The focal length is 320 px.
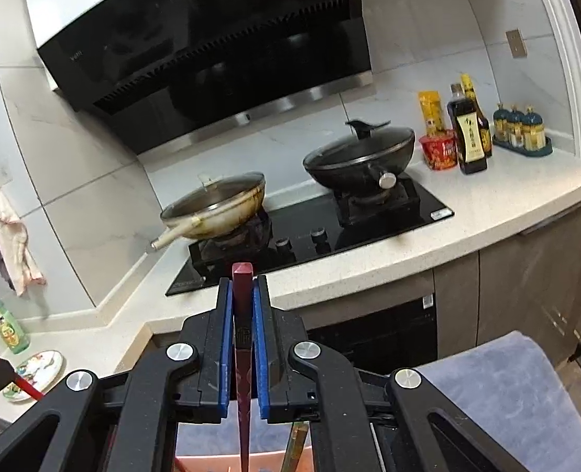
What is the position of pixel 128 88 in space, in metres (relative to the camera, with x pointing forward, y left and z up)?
(0.808, 0.475, 0.440)

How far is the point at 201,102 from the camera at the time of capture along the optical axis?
955 millimetres

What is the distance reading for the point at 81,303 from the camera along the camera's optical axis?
723 millimetres

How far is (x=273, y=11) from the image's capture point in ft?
2.19

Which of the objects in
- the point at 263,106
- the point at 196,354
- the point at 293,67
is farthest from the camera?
the point at 263,106

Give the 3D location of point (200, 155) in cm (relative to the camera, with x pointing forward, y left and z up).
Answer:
(114.0, 33.0, 29.7)

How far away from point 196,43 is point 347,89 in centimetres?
52.2

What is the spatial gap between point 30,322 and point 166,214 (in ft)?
1.97

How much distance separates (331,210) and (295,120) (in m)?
0.36

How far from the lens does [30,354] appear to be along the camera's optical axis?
667 mm

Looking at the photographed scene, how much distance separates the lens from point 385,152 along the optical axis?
2.361ft

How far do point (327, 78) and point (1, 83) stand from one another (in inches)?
37.78

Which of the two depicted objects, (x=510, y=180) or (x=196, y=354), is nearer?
(x=196, y=354)

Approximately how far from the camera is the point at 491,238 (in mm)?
607

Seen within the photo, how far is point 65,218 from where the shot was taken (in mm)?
690

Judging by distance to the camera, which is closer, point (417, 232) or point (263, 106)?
point (417, 232)

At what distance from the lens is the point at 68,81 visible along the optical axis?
690mm

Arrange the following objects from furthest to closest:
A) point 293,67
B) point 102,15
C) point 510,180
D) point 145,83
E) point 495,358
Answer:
point 293,67
point 145,83
point 510,180
point 102,15
point 495,358

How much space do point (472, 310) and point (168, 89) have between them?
1072 millimetres

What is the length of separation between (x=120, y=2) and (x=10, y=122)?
0.41 meters

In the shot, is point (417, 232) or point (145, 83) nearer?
point (417, 232)

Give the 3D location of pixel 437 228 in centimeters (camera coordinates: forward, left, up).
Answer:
(68.5, -33.5, 1.2)

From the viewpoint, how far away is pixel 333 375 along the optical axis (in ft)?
0.24
